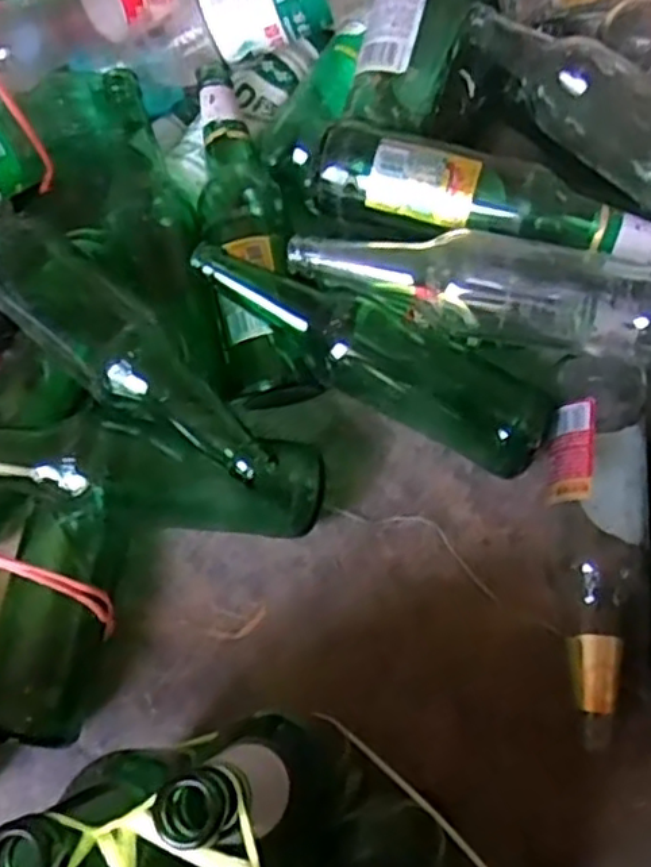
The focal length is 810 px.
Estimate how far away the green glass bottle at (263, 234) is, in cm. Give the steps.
Endpoints: (210, 65), (281, 405)
Actual size ≈ 25.9 cm
Apparent size = √((281 − 210)² + (405 − 65)²) = 347 px
Depth = focal length × actual size ÷ apparent size = 810 × 25.9 ÷ 347 = 60.5 cm
